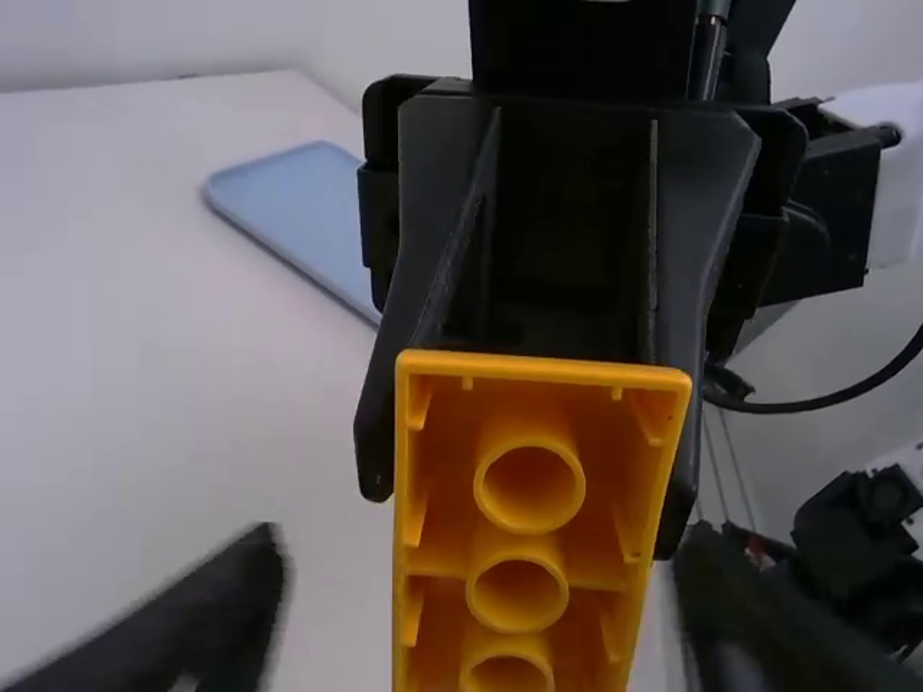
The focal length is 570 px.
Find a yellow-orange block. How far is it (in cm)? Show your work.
Pixel: (534, 462)
Opposite edges: (396, 521), (658, 523)
Apparent size = √((658 − 396)² + (523 − 521)²) = 262 px
Real size ≈ 3.2 cm
Depth = focal length × real size ÷ apparent size = 570 × 3.2 ÷ 262 = 7.0 cm
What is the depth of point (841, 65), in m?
0.74
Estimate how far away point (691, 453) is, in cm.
7.1
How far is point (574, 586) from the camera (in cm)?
7.2
